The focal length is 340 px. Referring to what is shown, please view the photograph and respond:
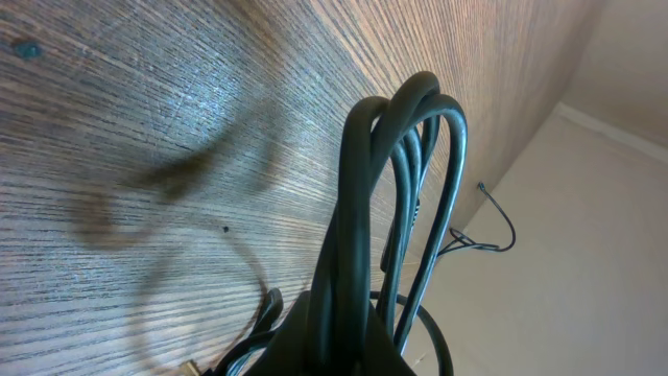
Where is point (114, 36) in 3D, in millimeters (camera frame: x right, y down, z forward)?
(-50, -35, 77)

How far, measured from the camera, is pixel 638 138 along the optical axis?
764 millimetres

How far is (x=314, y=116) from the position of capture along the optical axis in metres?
0.148

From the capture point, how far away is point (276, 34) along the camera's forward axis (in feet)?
0.358

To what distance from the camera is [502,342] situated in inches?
31.35

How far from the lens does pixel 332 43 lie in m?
0.131

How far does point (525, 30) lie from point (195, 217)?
32.4 cm

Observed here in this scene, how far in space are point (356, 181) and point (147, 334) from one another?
0.132 metres

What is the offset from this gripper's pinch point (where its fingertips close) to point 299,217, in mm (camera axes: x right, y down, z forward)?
(-19, -18, 94)

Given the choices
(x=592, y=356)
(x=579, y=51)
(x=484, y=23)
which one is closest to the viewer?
(x=484, y=23)

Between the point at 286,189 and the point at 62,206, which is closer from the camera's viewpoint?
the point at 62,206

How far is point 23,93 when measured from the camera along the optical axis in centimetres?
7.1

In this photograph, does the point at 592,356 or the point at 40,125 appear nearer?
the point at 40,125

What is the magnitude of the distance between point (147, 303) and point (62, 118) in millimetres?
87

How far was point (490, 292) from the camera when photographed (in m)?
0.826

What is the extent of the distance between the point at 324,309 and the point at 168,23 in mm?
78

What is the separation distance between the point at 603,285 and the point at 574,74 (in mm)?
468

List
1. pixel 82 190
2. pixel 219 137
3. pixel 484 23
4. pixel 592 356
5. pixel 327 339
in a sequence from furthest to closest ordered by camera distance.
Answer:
pixel 592 356 > pixel 484 23 > pixel 219 137 > pixel 82 190 > pixel 327 339

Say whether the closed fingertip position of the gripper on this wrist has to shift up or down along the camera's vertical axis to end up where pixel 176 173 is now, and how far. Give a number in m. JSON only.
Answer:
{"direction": "up", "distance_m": 0.039}

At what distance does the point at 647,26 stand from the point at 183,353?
749mm

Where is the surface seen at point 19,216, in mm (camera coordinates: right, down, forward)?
(-78, 7, 83)

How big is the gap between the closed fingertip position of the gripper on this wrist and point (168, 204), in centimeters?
6.6

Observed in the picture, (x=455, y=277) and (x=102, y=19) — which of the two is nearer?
(x=102, y=19)

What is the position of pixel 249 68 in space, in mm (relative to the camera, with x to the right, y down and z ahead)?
(-27, -39, 109)

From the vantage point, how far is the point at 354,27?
135 millimetres

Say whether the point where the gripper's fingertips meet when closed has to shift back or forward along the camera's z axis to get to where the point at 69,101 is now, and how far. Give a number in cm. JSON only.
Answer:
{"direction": "back", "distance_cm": 1.8}

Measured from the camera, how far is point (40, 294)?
0.099 metres
